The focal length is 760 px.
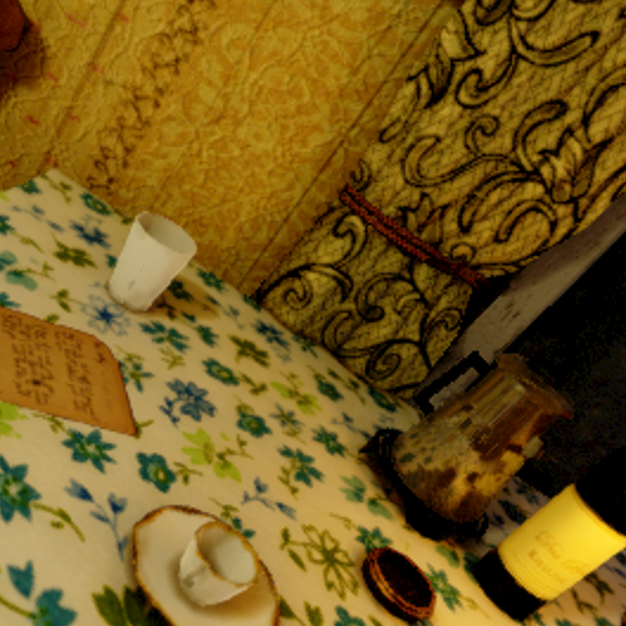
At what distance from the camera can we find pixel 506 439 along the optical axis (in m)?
1.25

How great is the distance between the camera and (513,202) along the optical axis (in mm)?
1472

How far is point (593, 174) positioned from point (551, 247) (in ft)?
0.49

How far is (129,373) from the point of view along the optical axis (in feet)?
3.60

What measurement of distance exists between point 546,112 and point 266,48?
1.73ft

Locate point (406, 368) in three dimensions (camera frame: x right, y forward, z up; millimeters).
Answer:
(175, 1626, -121)

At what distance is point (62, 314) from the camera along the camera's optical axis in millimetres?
1109

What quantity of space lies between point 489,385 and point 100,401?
2.03 feet

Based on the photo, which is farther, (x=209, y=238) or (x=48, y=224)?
(x=209, y=238)

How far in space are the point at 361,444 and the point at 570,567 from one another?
37cm

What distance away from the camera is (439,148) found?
1454 millimetres

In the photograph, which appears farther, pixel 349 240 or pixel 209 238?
pixel 209 238

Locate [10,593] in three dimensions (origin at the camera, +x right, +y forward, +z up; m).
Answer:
(-0.29, 0.67, -0.27)

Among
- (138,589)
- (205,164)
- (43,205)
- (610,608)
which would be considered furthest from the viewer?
(205,164)

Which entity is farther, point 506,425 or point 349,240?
point 349,240

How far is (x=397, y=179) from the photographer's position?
1489 millimetres

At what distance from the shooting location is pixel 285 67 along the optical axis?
157 centimetres

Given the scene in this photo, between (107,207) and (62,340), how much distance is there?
1.76ft

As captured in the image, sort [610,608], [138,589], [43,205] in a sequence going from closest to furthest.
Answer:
[138,589]
[43,205]
[610,608]

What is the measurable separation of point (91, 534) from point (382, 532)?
0.53 meters

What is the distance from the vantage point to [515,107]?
56.7 inches

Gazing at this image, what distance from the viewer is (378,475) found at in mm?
1329

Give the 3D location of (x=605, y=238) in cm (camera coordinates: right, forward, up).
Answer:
(54, 166, 13)
